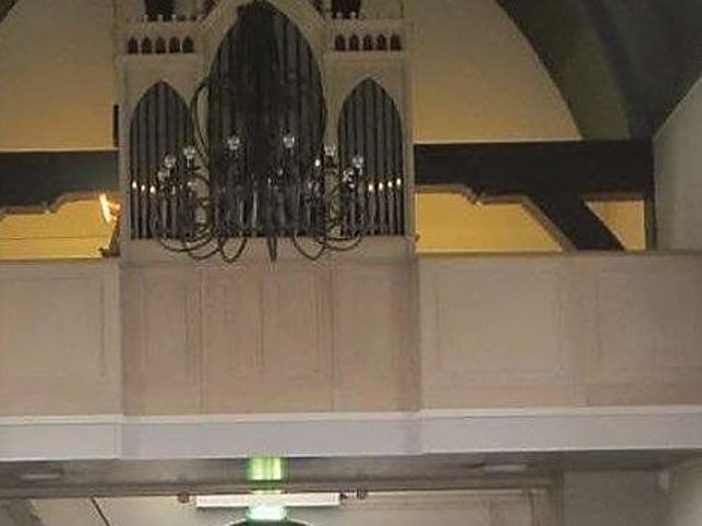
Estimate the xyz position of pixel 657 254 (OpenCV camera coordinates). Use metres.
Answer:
(2.18, -0.06, 15.08)

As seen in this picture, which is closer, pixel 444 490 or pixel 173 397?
pixel 173 397

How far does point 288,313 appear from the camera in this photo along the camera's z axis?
15.1 meters

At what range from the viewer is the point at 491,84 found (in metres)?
19.7

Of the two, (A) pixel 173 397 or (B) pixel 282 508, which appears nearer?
(A) pixel 173 397

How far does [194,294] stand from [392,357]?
58.4 inches

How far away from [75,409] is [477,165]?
4.26m

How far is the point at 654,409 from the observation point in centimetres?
1491

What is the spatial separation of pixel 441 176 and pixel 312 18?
2027mm

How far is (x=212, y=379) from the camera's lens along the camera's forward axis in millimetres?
14974

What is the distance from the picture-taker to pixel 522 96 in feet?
64.4

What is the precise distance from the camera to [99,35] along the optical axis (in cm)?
1957

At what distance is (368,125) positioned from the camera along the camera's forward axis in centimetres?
1565

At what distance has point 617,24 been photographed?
55.9 feet

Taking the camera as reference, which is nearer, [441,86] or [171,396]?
[171,396]

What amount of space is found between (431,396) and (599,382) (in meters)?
1.19

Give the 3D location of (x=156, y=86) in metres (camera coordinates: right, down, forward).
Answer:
(-1.43, -1.31, 15.57)

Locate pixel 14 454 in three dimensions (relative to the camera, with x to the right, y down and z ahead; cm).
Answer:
(-237, 135, 1477)

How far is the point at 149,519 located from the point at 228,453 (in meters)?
6.43

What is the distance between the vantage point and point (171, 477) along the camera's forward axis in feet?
58.7

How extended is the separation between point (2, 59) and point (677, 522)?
7.47m
